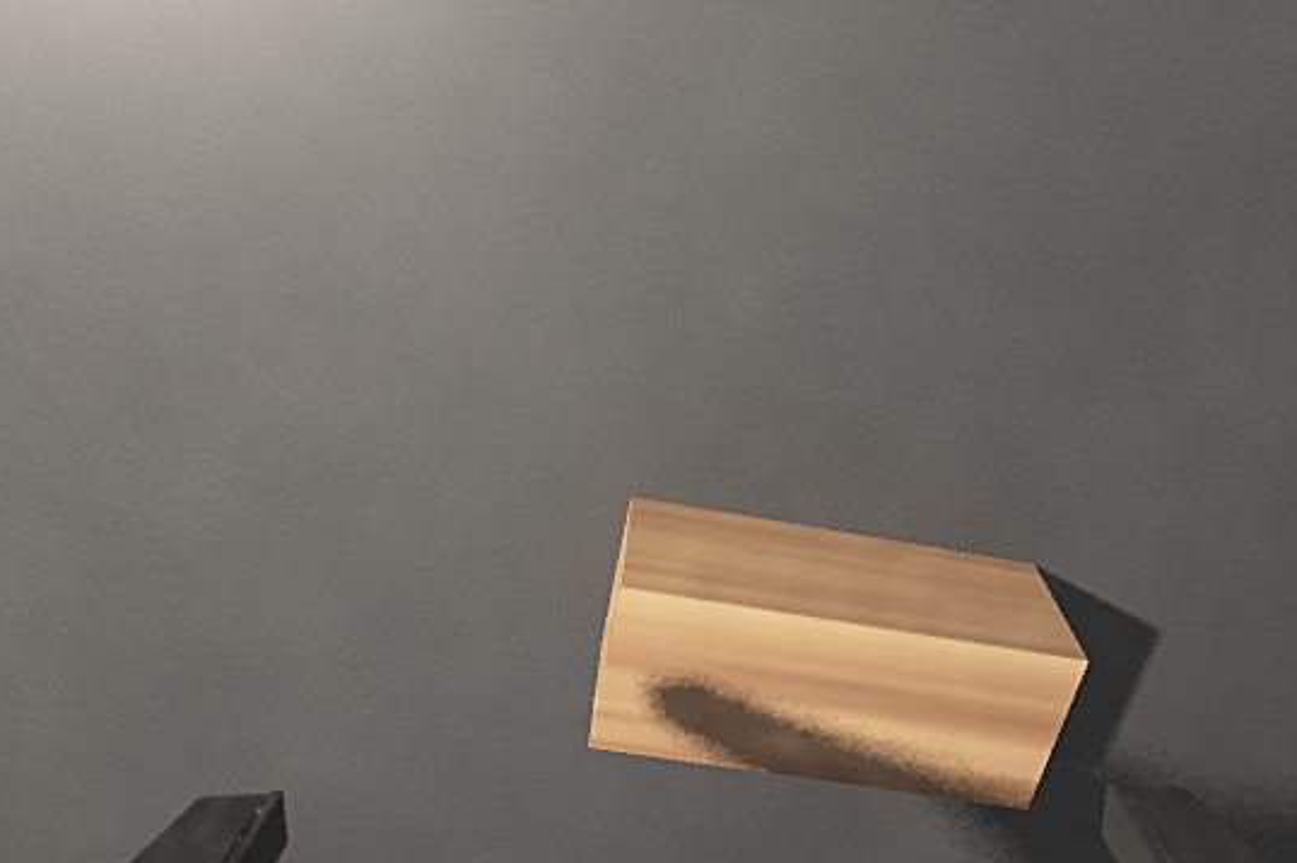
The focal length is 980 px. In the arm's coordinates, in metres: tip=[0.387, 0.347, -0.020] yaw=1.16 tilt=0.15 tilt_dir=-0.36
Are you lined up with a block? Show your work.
Block: at (832, 656)
Where the gripper would land: (696, 453)
Gap right in the image: about 0.020 m
Gap up in the image: about -0.020 m
Image right, in the arm's axes = (cos(yaw), sin(yaw)) = (cos(1.16), sin(1.16)) = (0.399, 0.917)
Image up, in the arm's axes = (-sin(yaw), cos(yaw)) = (-0.917, 0.399)
Move = gap right * image right + gap up * image up = 0.020 * (0.399, 0.917) + (-0.020) * (-0.917, 0.399) = (0.026, 0.010) m
Target = tip + move = (0.387, 0.347) + (0.026, 0.010) = (0.413, 0.357) m
Distance to move = sqrt(0.026^2 + 0.010^2) = 0.028 m
Lined up (within 0.02 m)? 0.028 >= 0.02, so no
